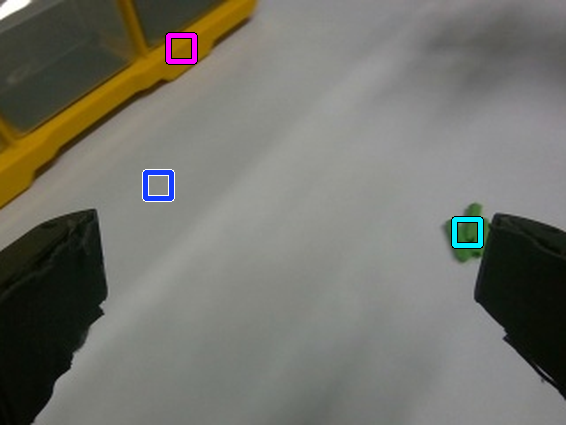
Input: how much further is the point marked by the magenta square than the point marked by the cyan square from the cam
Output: ~92 mm.
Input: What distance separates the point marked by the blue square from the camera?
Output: ~257 mm.
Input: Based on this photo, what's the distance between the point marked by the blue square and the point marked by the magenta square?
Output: ~134 mm.
